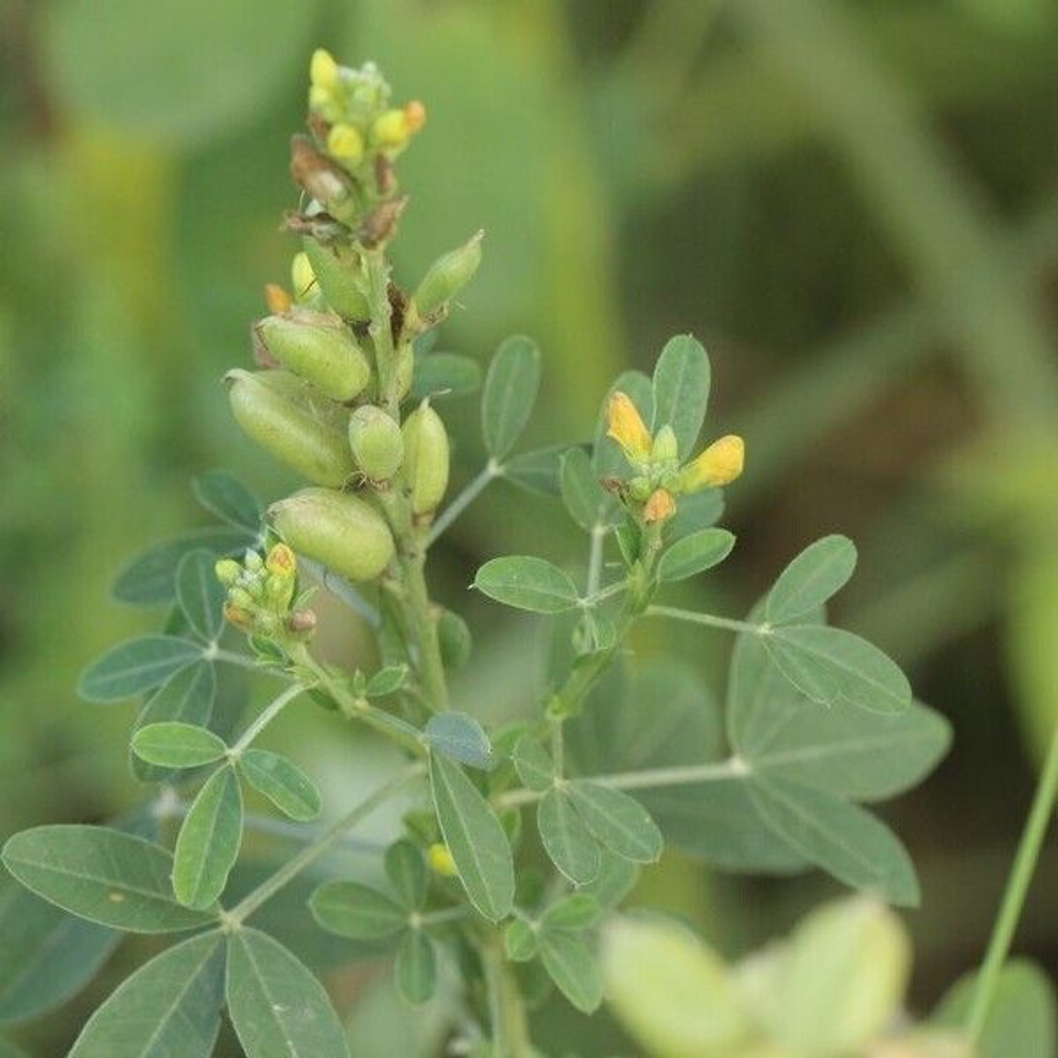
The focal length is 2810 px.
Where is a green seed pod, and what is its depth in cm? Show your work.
Position in the image: (290, 431)
Edge pixels: (228, 379), (348, 476)
Apparent size = √((348 − 228)² + (476 − 379)²) = 154 px
True size ≈ 1.5 cm
Depth = focal length × true size ÷ apparent size = 2810 × 1.5 ÷ 154 = 27.4 cm
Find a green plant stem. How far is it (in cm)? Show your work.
Position in the image: (320, 845)
Edge pixels: (226, 921), (424, 764)
Apparent size = √((424 − 226)² + (921 − 764)²) = 253 px
True size ≈ 2.7 cm
Depth = focal length × true size ÷ apparent size = 2810 × 2.7 ÷ 253 = 30.0 cm
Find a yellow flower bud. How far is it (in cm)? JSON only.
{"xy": [628, 427], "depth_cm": 27.1}
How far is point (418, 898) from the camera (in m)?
0.306
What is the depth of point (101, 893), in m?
0.294
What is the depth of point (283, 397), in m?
0.276
